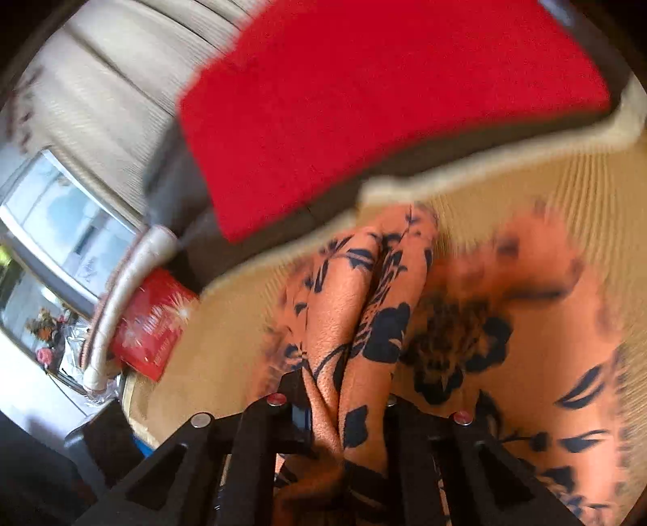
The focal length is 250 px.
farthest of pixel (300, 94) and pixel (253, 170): Pixel (253, 170).
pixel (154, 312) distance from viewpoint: 583 mm.
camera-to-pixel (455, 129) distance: 238 mm.
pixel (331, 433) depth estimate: 76 mm.
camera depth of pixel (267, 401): 81 mm.
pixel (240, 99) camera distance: 353 mm.
